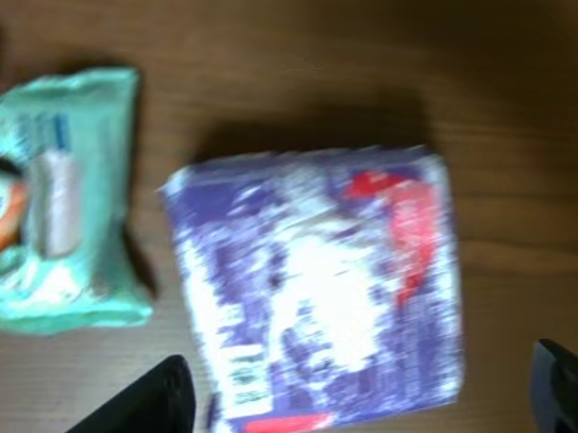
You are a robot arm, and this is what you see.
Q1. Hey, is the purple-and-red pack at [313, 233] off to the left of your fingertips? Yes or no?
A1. yes

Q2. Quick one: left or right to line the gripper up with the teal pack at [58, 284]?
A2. left

